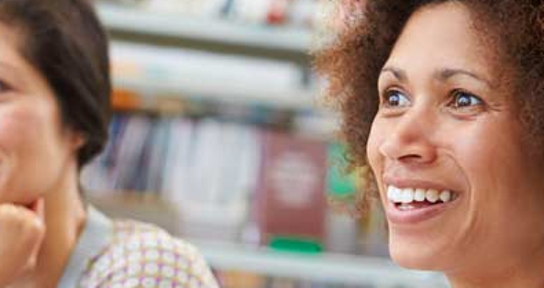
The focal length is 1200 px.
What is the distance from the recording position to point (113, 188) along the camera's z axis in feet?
8.84

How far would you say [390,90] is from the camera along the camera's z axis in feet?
4.42

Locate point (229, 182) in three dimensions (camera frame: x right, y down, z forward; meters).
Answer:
(-0.09, 0.09, 2.66)

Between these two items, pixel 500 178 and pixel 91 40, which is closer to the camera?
pixel 500 178

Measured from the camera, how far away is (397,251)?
128 cm

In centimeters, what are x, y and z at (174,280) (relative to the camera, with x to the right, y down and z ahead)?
(-14, 19, 167)

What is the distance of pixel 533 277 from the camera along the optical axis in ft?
4.25

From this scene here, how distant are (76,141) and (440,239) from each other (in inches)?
33.0

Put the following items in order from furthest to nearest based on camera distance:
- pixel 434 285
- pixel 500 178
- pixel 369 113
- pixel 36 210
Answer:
pixel 434 285
pixel 36 210
pixel 369 113
pixel 500 178

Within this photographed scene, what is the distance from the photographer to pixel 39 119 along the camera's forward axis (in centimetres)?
184

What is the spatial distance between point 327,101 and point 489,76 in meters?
0.38

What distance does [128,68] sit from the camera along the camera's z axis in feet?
8.58

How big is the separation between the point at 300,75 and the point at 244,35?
0.27 m

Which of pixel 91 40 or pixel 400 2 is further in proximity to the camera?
pixel 91 40

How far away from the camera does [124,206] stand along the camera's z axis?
2.66 meters

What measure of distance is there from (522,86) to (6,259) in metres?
0.82

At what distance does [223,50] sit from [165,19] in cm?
25

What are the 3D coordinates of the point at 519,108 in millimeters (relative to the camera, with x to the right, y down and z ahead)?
(259, -37, 1251)

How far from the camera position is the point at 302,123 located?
279 centimetres

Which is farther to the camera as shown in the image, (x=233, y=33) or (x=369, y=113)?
(x=233, y=33)

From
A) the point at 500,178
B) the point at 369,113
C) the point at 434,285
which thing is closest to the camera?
the point at 500,178

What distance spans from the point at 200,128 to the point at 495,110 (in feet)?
4.88

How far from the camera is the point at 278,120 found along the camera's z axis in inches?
110
